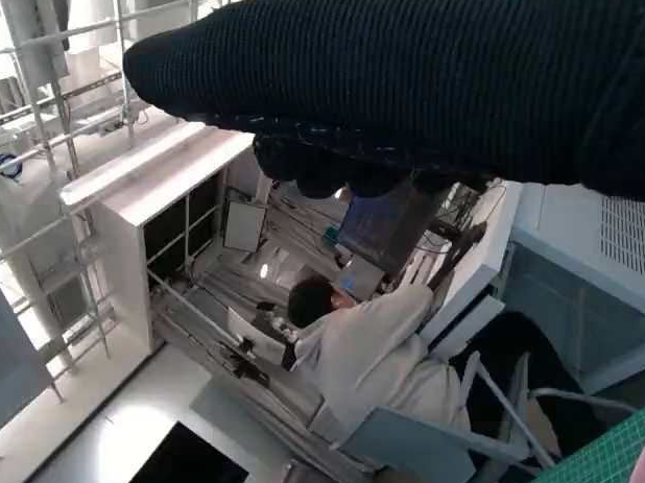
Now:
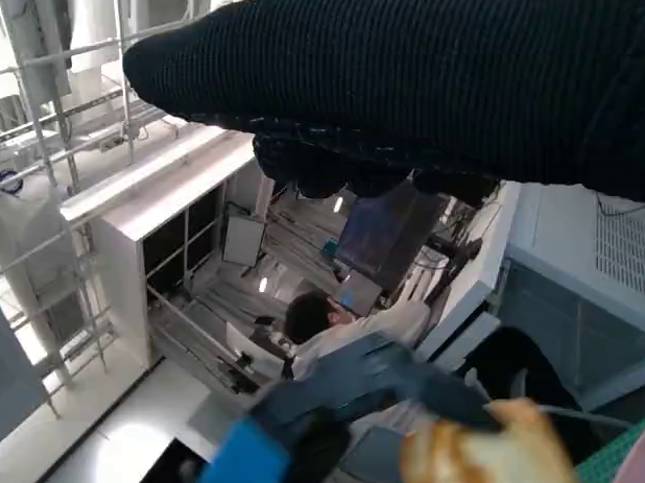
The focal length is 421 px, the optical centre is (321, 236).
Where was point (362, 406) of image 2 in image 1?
moved
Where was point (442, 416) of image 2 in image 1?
moved
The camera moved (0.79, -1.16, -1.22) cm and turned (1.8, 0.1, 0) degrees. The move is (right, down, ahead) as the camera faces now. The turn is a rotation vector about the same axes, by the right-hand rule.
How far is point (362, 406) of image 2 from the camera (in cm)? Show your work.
Same point in image 1: it moved, so can't triangulate
Estimated depth ≈ 21.8 cm
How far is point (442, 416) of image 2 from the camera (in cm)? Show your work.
Same point in image 1: it moved, so can't triangulate
Estimated depth ≈ 20.1 cm
